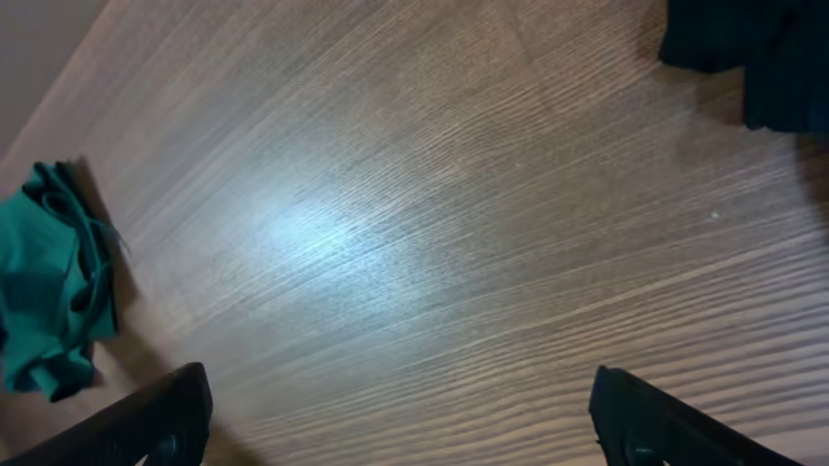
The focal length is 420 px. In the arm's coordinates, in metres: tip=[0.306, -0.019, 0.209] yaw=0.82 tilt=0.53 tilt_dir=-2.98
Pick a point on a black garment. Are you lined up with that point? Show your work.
Black garment: at (751, 52)
Going straight down, the gripper lands at: (546, 249)
Error right in the picture ≈ 0.099 m
Error up in the picture ≈ 0.110 m
Picture right, in the arm's axes = (cos(yaw), sin(yaw)) = (cos(0.82), sin(0.82)) = (0.682, 0.731)
Picture up, in the arm's axes = (-sin(yaw), cos(yaw)) = (-0.731, 0.682)
Move = error right × picture right + error up × picture up = 0.099 × (0.682, 0.731) + 0.110 × (-0.731, 0.682) = (-0.013, 0.147) m
Target = tip + move = (0.306, -0.019) + (-0.013, 0.147) = (0.293, 0.128) m
Length of the move = √((-0.013)² + 0.147²) = 0.148 m
Lined up (within 0.02 m)? 0.148 ≥ 0.02, so no
